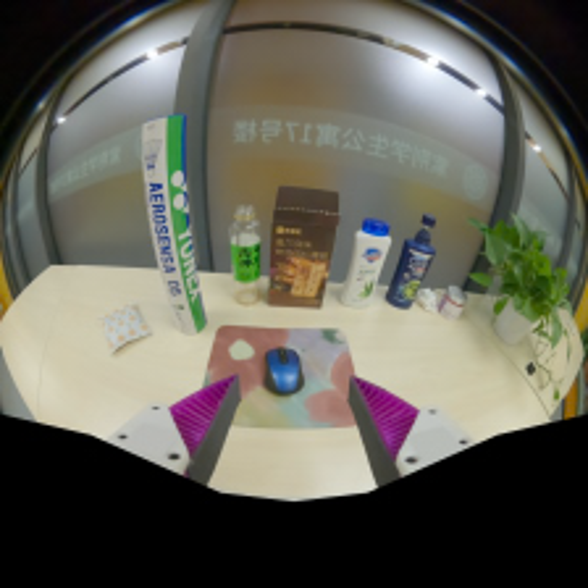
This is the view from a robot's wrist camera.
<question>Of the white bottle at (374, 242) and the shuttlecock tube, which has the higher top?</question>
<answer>the shuttlecock tube</answer>
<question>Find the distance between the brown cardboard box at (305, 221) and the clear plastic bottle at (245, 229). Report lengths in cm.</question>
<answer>11.0cm</answer>
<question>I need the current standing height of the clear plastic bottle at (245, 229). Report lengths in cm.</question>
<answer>20.2cm</answer>
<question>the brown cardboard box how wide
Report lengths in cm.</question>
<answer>11.2cm</answer>
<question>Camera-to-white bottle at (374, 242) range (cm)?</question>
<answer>42.4cm</answer>
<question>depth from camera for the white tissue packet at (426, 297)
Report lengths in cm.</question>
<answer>53.1cm</answer>
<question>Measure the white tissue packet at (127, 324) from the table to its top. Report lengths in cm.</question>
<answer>2.8cm</answer>
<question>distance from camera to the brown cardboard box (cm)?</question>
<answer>38.8cm</answer>
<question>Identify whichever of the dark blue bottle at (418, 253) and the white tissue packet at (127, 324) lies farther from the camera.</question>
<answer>the dark blue bottle</answer>
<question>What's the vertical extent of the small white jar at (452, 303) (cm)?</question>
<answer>7.1cm</answer>
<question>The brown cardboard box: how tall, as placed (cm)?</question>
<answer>24.8cm</answer>
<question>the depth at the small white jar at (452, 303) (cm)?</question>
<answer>48.7cm</answer>
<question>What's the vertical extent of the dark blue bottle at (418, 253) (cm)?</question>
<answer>19.1cm</answer>
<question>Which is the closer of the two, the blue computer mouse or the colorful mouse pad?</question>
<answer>the blue computer mouse</answer>
